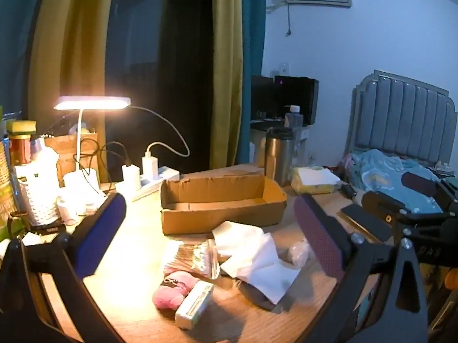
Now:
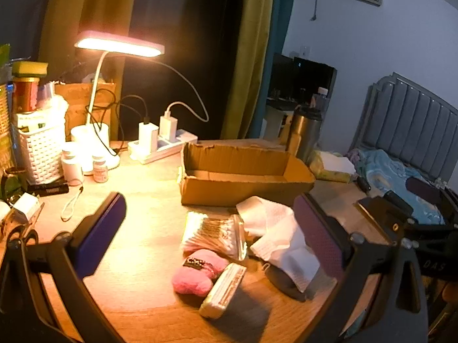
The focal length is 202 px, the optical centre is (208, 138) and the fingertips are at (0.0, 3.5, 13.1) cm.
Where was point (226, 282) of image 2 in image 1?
[194, 296]
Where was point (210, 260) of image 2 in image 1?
[183, 279]
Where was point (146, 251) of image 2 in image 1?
[132, 275]
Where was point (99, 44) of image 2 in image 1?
[74, 105]
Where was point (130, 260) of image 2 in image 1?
[119, 283]
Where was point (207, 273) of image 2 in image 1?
[180, 290]
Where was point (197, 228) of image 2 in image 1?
[174, 253]
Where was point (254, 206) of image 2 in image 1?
[227, 230]
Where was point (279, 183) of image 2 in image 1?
[251, 206]
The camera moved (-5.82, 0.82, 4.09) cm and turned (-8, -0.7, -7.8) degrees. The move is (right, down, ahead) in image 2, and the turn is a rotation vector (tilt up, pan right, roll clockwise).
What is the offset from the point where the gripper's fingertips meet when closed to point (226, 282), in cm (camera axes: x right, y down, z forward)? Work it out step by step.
In image 1: (194, 296)
Lens distortion: too large to triangulate
Depth by eye ≈ 17.5 cm
Right of the camera ≈ 2.0 cm
Down from the camera ≈ 15.4 cm
From the fingertips = (right, down, depth) - fingertips = (2.0, 15.4, 17.5) - (0.0, 3.5, 13.1) = (2.0, 11.9, 4.4) cm
Is that point where the fingertips would close? no
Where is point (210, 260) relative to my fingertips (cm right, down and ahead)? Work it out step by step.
In image 1: (183, 279)
Lens distortion: too large to triangulate
Depth by eye ≈ 21.4 cm
Right of the camera ≈ 0.3 cm
Down from the camera ≈ 14.9 cm
From the fingertips = (right, down, depth) - fingertips = (0.3, 14.9, 21.4) - (0.0, 3.5, 13.1) = (0.3, 11.4, 8.3) cm
Is that point where the fingertips would close? no
